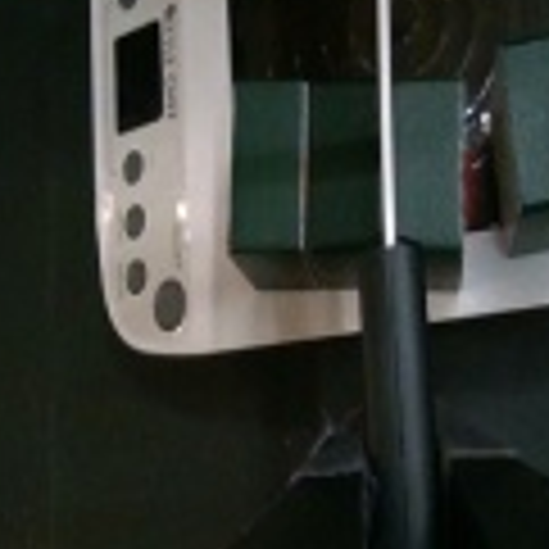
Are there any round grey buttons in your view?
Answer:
Yes, there are several round grey buttons on the white device.
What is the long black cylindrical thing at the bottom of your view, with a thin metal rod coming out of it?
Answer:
It is the handle of a tool or utensil.
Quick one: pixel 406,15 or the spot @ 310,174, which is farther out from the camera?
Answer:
Pixel 406,15
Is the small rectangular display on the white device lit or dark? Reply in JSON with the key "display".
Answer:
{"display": "dark"}
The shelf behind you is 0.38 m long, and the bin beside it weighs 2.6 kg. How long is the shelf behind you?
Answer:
0.38 m
